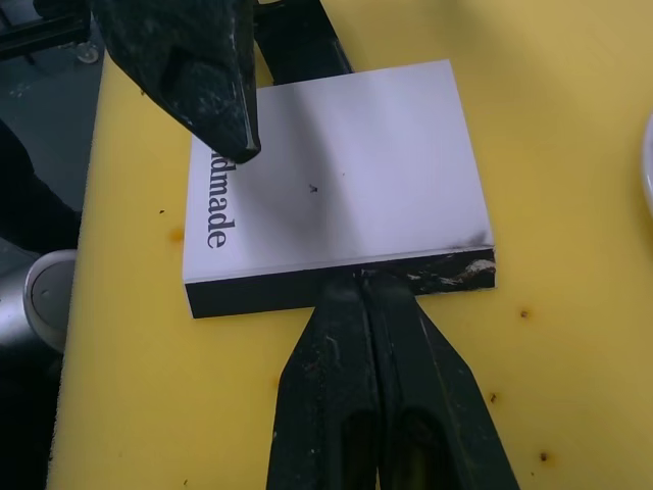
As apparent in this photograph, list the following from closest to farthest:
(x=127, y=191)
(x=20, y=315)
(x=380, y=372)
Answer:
(x=380, y=372)
(x=127, y=191)
(x=20, y=315)

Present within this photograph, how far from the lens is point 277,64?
0.13m

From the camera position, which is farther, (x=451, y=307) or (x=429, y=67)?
(x=429, y=67)

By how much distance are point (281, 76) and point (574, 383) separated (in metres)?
0.12

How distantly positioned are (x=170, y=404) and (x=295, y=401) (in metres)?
0.06

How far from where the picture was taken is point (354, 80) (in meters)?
0.12

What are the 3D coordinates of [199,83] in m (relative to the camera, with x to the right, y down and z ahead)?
(-0.022, -0.027, 0.065)

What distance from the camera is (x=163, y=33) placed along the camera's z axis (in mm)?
64

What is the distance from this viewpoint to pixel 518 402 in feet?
0.31

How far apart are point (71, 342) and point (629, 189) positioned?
0.548ft

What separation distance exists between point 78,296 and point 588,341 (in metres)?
0.14

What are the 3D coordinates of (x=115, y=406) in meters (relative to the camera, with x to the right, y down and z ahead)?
(-0.057, 0.043, 0.105)

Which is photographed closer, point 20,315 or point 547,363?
point 547,363

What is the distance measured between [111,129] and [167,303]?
8.2 centimetres

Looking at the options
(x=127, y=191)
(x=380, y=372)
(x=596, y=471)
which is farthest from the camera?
(x=127, y=191)

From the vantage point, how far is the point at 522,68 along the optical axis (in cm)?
13.6

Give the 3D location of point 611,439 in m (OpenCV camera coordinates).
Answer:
(0.065, 0.045, 0.090)

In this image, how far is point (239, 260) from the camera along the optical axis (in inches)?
4.14

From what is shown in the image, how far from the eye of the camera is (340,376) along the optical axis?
62 mm

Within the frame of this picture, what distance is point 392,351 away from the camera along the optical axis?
6.6cm

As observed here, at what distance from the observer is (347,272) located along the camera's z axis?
0.10m

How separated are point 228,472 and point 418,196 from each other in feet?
0.27
